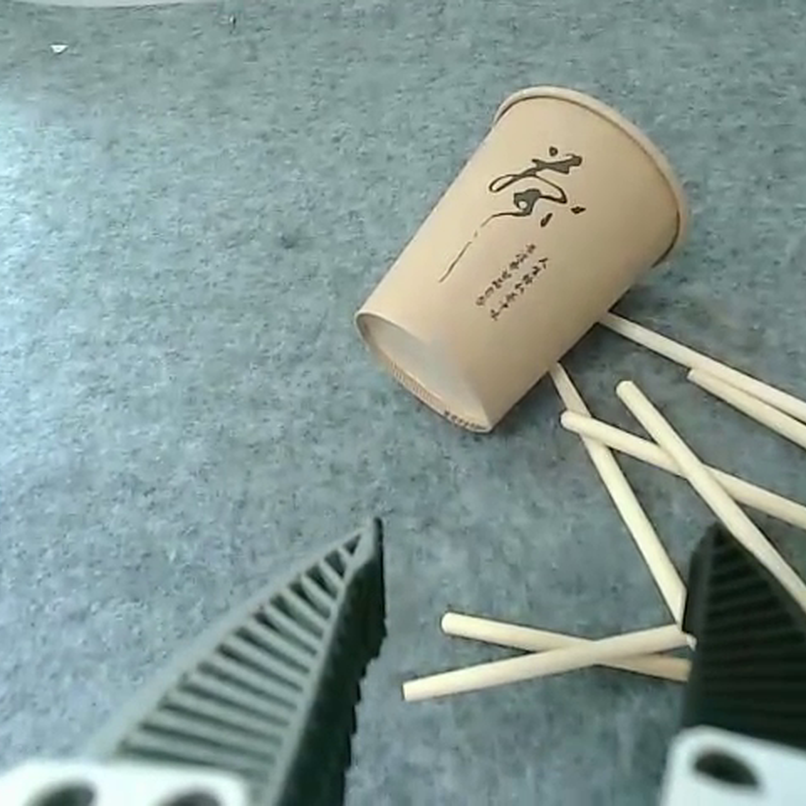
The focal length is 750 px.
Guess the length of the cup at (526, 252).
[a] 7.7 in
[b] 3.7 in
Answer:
b
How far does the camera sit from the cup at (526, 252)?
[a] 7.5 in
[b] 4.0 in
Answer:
a
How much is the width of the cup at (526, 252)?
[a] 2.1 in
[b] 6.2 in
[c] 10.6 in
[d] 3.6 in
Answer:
a
